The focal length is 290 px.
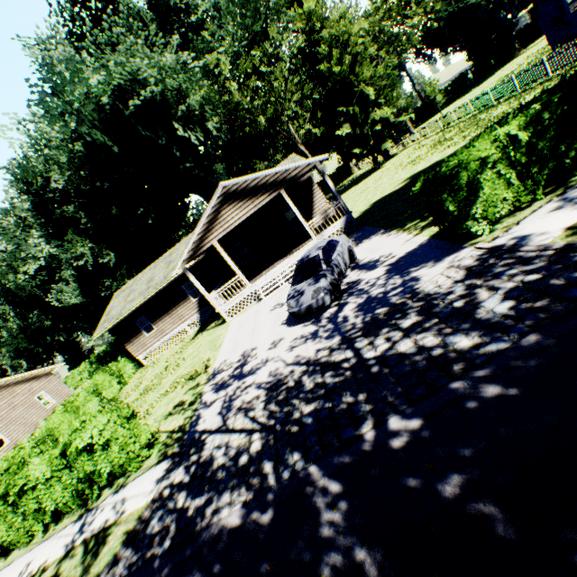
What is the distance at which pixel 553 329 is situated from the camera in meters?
4.25

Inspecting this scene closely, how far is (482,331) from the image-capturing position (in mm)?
5035

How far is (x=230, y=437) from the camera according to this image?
23.8ft

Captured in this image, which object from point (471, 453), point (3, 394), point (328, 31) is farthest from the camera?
point (328, 31)

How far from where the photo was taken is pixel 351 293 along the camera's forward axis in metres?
10.1

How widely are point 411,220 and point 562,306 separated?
8739 mm

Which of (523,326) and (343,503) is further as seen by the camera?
(523,326)

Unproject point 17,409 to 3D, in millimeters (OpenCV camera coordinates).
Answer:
(-23447, 10495, 24969)

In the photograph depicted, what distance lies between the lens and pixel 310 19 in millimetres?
30062

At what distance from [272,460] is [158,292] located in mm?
20294

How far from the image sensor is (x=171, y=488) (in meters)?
7.03

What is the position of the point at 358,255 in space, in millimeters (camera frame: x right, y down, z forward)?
(3175, -1495, 13109)

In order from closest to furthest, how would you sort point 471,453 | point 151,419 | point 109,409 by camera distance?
point 471,453 < point 109,409 < point 151,419

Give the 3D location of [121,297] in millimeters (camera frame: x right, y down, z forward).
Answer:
(-14864, 841, 25641)

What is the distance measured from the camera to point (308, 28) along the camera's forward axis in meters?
33.5

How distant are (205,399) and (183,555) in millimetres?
5499

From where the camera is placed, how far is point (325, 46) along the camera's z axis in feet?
106

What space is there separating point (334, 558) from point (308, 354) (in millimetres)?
4988

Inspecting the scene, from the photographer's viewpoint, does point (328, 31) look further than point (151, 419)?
Yes

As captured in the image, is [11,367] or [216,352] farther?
[11,367]

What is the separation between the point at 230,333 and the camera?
16062 mm

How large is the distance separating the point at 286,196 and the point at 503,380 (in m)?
14.6

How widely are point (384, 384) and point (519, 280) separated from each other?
3.23m
